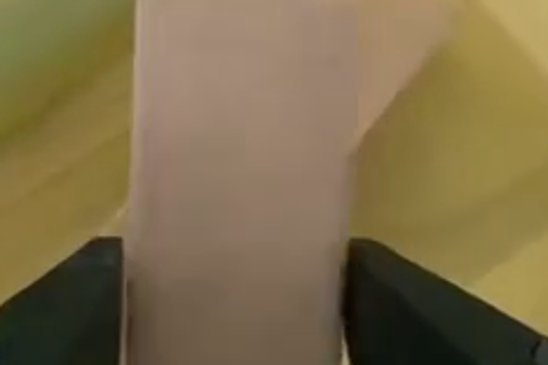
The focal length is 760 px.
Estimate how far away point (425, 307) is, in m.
0.082
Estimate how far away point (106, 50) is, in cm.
17.1
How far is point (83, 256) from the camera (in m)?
0.098
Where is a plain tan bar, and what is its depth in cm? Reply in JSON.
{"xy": [228, 232], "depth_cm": 10.2}
